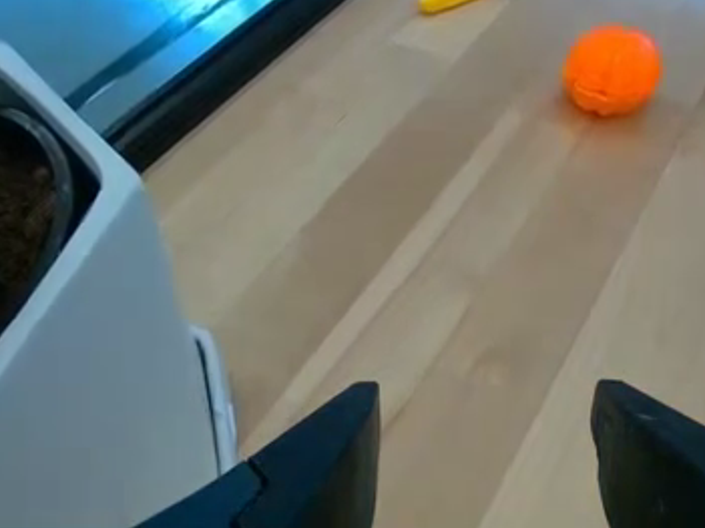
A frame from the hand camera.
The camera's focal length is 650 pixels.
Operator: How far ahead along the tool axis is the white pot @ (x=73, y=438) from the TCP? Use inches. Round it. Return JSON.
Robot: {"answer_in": 1}
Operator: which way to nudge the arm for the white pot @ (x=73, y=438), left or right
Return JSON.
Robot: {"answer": "left"}
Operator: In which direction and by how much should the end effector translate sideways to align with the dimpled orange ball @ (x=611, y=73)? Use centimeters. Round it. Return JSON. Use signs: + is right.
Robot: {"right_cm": 9}
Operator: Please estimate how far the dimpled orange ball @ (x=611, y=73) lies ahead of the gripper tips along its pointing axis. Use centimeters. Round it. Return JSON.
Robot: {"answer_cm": 27}
